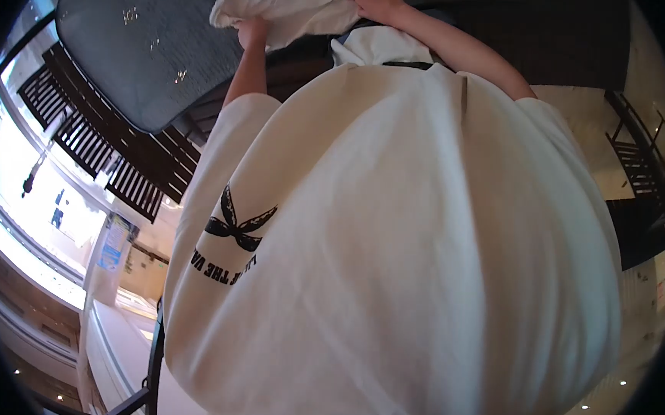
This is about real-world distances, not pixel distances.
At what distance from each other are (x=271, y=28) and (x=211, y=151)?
37.7 centimetres

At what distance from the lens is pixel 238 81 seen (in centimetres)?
28.6

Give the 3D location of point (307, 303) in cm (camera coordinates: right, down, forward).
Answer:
(-1.2, 4.6, 10.5)

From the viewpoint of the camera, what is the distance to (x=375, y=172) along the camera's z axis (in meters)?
0.122

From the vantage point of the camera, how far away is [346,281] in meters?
0.104

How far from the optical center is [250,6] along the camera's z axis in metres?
0.333

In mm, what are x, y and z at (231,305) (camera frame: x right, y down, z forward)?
(-55, 55, 113)

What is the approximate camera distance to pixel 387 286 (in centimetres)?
9.9

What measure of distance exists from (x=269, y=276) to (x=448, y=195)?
9.8cm

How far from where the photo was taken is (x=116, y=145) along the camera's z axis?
1272 mm

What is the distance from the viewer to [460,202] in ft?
0.334

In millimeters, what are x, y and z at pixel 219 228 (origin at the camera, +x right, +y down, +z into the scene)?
(-72, 14, 137)

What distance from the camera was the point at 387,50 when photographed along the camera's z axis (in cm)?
26.2

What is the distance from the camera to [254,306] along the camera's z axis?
4.31 inches
